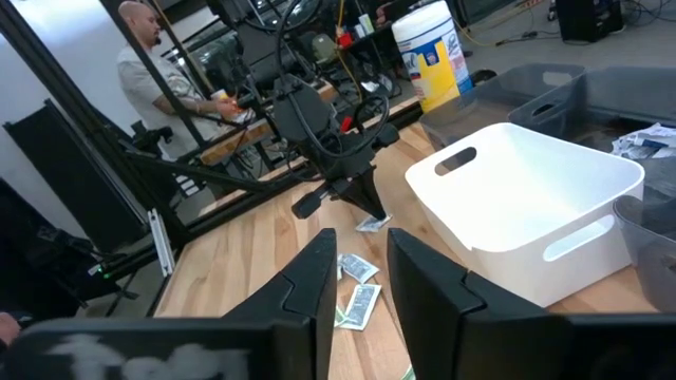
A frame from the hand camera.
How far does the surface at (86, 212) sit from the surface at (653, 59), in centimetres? 461.7 centimetres
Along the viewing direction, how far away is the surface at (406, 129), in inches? 30.3 inches
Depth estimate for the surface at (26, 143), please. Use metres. 2.945 metres
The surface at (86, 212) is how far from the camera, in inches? 126.9 inches
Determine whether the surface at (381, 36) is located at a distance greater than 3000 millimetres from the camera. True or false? true
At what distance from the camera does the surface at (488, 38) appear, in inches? 165.8 inches
